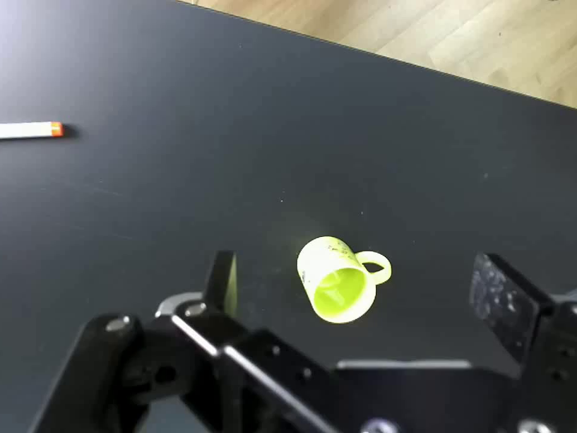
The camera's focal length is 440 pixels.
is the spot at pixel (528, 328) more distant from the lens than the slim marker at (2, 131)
No.
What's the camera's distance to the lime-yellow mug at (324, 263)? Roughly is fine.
The lime-yellow mug at (324, 263) lies at roughly 561 mm from the camera.
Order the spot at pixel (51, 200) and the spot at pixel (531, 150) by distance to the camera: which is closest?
Of the spot at pixel (51, 200) and the spot at pixel (531, 150), the one in front from the camera's view is the spot at pixel (51, 200).
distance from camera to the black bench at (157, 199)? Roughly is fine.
The distance from the camera to the black bench at (157, 199) is 579 mm.
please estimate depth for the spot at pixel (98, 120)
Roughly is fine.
The distance from the camera to the spot at pixel (98, 120) is 530 mm.
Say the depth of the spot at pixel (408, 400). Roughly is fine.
Looking through the camera, the spot at pixel (408, 400) is about 87 mm away.
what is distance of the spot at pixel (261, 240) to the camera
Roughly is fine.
In this image, the depth of the spot at pixel (261, 240) is roughly 628 mm.
